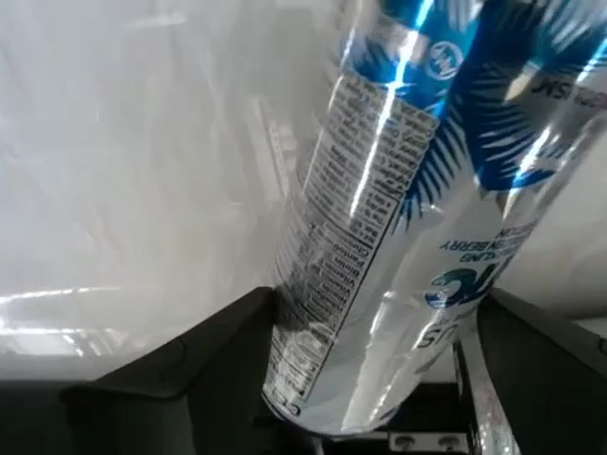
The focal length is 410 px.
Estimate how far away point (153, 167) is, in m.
0.131
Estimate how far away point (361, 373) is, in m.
0.100
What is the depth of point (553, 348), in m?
0.072
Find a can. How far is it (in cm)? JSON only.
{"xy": [302, 407], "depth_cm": 10.8}
